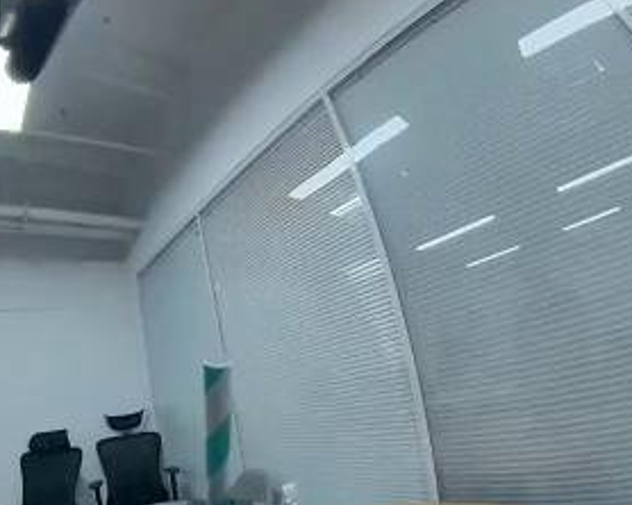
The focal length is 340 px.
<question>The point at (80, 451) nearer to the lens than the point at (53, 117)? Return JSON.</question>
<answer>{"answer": true}</answer>
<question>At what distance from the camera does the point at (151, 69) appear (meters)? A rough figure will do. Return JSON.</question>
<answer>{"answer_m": 2.4}</answer>
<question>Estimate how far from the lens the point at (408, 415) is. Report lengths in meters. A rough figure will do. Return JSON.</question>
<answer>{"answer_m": 1.2}</answer>
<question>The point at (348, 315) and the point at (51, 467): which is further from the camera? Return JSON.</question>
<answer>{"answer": "point at (51, 467)"}</answer>
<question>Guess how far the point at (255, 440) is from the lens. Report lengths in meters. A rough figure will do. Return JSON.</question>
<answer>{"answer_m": 1.7}</answer>
